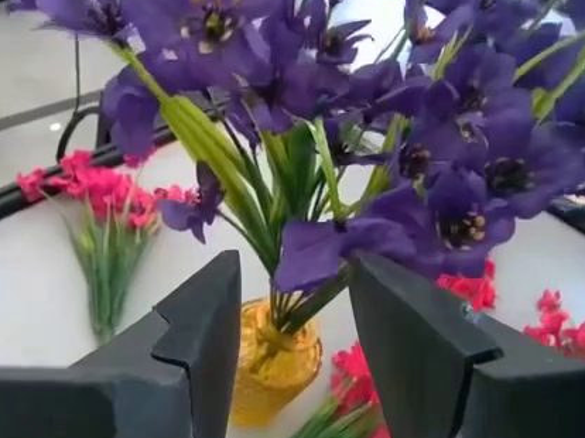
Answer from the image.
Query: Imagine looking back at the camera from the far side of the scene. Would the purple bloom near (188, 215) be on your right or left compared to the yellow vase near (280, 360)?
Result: right
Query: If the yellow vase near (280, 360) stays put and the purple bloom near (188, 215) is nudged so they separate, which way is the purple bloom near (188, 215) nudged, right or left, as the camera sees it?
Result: left
